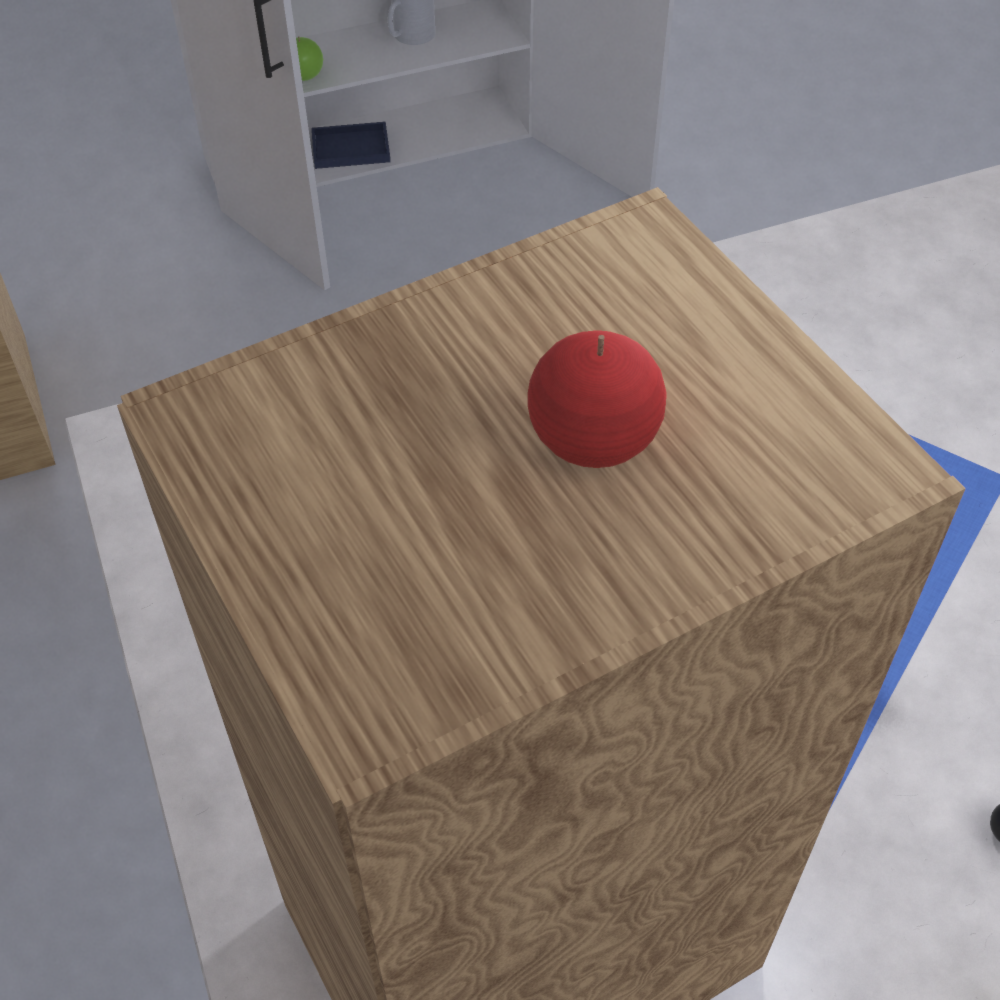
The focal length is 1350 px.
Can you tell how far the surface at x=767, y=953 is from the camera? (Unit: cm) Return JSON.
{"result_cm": 105.0}
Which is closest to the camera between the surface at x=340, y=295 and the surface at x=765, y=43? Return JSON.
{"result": "surface at x=340, y=295"}
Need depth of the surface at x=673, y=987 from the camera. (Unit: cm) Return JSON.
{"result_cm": 96.8}
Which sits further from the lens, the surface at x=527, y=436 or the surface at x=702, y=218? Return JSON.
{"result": "surface at x=702, y=218"}
